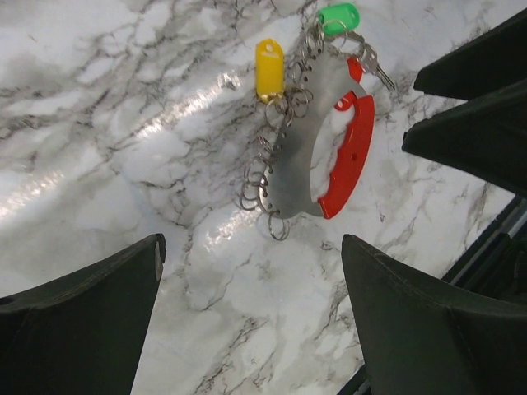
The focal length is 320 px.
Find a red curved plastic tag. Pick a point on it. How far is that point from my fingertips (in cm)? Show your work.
Where the fingertips would meet: at (251, 242), depth: about 14.9 cm
Red curved plastic tag: at (352, 154), depth: about 28.3 cm
Ahead = object depth - fingertip depth = 28.3 - 14.9 = 13.4 cm
Right of the fingertips: about 8.2 cm
Down from the fingertips: about -6.0 cm
Total distance = sqrt(ahead^2 + right^2 + down^2) = sqrt(13.4^2 + 8.2^2 + (-6.0)^2) = 16.8 cm
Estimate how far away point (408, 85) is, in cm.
31.7
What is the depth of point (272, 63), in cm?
24.3
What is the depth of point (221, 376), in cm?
23.7
